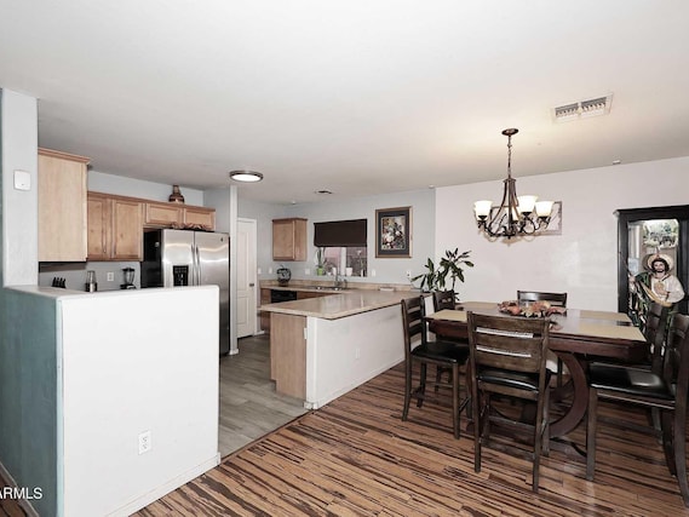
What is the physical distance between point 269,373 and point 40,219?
276 centimetres

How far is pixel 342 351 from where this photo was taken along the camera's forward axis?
3.64 m

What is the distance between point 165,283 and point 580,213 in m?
5.19

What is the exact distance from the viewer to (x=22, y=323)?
197 cm

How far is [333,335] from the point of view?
3.50 m

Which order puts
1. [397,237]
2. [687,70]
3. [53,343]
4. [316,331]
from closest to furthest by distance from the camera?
[53,343], [687,70], [316,331], [397,237]

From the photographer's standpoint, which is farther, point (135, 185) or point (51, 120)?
point (135, 185)

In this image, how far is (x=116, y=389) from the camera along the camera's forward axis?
186 centimetres

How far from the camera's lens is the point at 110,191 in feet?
14.9

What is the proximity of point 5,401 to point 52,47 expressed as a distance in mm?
2108

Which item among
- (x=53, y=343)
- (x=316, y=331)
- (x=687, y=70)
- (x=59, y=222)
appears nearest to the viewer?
(x=53, y=343)

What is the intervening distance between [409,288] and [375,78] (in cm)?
389

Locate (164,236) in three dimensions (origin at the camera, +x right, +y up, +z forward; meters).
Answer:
(-2.28, 0.27, 4.39)

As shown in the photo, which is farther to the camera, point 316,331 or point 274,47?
point 316,331

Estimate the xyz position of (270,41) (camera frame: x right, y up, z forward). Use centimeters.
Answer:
(-36, 107, 172)

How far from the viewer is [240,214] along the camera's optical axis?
20.5 ft

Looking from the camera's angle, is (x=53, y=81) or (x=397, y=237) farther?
(x=397, y=237)

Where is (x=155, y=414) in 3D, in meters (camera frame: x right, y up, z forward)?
(-1.10, -0.91, 2.04)

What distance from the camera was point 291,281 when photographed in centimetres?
700

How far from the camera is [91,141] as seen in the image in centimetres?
320

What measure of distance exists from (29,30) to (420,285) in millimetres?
4684

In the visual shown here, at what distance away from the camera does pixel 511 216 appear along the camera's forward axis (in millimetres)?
3038

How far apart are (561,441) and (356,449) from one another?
155 centimetres
